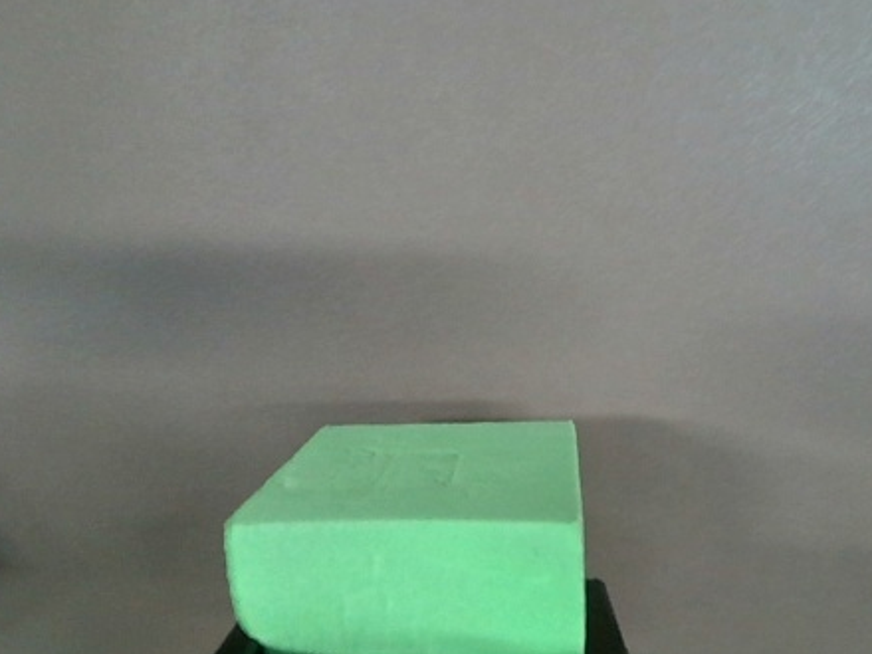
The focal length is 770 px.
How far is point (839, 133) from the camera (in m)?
0.187
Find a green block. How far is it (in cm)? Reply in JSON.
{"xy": [407, 561], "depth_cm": 12.5}
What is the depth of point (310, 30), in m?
0.195
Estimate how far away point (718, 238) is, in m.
0.195
